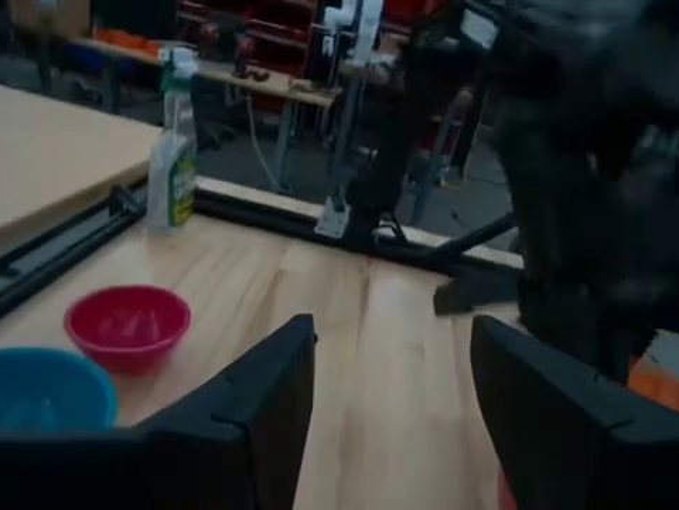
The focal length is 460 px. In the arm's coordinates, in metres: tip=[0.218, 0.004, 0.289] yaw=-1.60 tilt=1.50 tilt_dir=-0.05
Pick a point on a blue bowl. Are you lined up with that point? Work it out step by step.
Blue bowl: pixel (26, 390)
Going straight down, the gripper lands: below the image
Gap right in the image ≈ -0.239 m
Gap up in the image ≈ 0.214 m
Image right, in the arm's axes = (cos(yaw), sin(yaw)) = (cos(-1.60), sin(-1.60)) = (-0.029, -1.000)
Image up, in the arm's axes = (-sin(yaw), cos(yaw)) = (1.000, -0.029)
Move = gap right × image right + gap up × image up = -0.239 × (-0.029, -1.000) + 0.214 × (1.000, -0.029) = (0.221, 0.233) m
Goal = tip + move = (0.218, 0.004) + (0.221, 0.233) = (0.439, 0.237) m
Distance to move = √(0.221² + 0.233²) = 0.321 m
Lined up (within 0.02 m)? 0.321 ≥ 0.02, so no
